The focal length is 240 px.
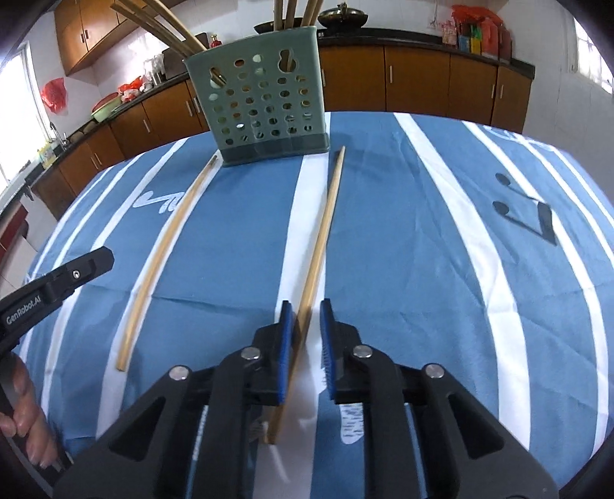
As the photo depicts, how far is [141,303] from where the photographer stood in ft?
0.496

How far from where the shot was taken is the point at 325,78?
104.4 cm

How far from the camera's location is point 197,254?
17.6cm

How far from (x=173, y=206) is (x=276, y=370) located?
226 millimetres

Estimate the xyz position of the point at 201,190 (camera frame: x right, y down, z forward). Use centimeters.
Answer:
(-11.7, -6.7, 23.9)

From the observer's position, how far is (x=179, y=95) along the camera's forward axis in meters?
1.066

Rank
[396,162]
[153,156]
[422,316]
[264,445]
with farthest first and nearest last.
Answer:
[153,156]
[396,162]
[422,316]
[264,445]

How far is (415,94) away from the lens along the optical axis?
3.469 feet

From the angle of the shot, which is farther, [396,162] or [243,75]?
[396,162]

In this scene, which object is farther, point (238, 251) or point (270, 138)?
point (270, 138)

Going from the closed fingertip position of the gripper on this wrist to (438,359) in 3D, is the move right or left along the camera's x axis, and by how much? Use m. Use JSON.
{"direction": "right", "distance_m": 0.070}

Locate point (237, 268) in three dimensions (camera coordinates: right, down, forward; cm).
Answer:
(-4.8, 1.3, 16.1)

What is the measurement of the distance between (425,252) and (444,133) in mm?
244

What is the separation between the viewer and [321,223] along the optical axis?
17.5 cm

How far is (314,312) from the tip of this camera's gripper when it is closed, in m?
0.005

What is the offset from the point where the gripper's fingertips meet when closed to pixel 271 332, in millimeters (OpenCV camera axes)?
(-15, -2, -36)

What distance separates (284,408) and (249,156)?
0.251 meters

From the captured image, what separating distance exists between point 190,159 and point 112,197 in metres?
0.161

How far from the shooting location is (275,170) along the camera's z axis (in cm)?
23.9

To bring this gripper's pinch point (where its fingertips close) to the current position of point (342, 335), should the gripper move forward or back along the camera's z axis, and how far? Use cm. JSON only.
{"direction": "back", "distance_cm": 3.9}

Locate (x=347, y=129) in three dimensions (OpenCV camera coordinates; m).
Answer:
(0.056, -0.163, 0.287)

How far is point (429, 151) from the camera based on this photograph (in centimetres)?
23.3

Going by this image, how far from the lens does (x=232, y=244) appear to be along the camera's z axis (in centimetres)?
17.7

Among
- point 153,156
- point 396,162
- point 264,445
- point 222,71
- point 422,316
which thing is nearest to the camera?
point 264,445

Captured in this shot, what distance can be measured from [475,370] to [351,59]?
139.5 centimetres

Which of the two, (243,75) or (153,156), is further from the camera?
(153,156)

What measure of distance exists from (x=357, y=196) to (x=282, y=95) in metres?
0.129
